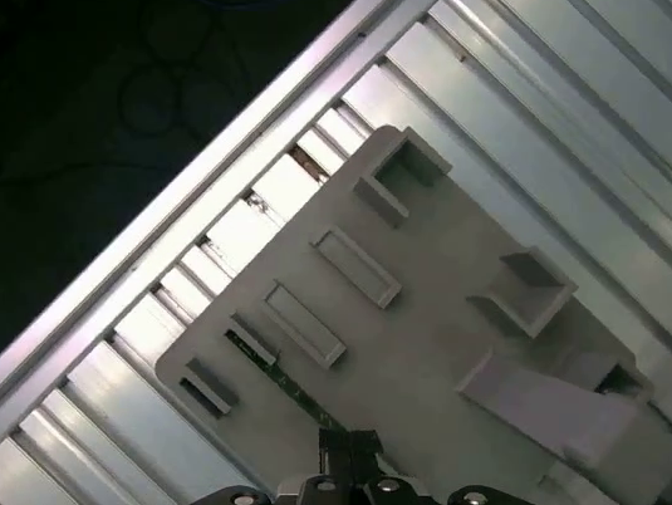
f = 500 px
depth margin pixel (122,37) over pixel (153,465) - 83 cm
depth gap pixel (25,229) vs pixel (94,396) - 79 cm
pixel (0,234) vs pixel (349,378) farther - pixel (0,234)
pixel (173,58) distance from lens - 113 cm
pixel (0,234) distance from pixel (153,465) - 103 cm
